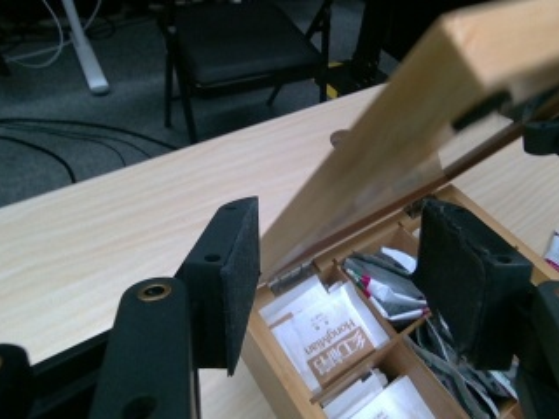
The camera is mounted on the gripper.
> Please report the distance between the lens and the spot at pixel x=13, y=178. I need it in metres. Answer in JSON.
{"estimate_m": 1.264}
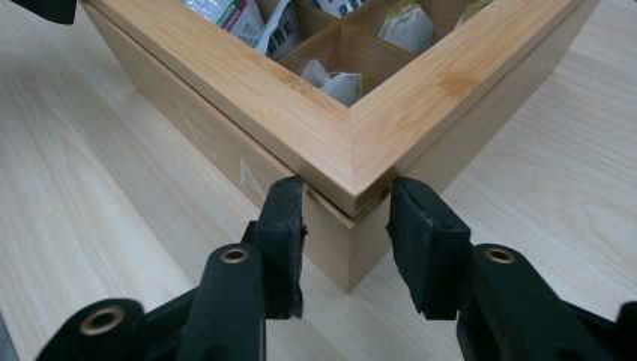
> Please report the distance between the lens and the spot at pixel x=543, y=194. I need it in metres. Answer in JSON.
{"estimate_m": 0.186}
